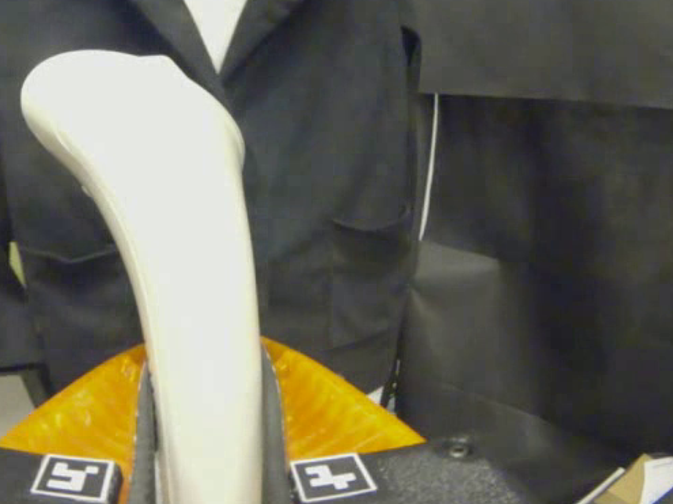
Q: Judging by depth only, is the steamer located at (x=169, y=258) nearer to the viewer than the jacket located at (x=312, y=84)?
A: yep
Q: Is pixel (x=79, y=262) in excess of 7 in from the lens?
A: yep
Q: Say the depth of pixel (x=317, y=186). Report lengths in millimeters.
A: The depth is 368 mm.
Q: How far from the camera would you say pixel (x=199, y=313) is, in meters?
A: I'd say 0.112 m.
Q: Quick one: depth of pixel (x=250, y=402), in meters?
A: That's 0.111 m.
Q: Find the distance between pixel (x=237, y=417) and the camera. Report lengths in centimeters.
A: Depth: 10.7 cm.
